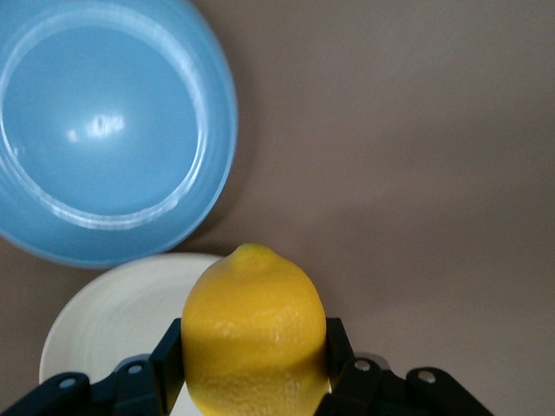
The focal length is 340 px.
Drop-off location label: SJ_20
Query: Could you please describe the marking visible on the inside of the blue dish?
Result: It has a pale, shiny ring running around its inner edge.
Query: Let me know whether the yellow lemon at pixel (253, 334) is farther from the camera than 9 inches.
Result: No
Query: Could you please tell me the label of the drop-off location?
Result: The drop-off location label is SJ_20.
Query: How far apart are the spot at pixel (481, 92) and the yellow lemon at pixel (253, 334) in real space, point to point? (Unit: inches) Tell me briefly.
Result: approx 9.1 inches
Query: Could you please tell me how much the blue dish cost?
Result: Sorry, the photo can't show that.
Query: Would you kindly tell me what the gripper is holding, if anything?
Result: A yellow lemon.
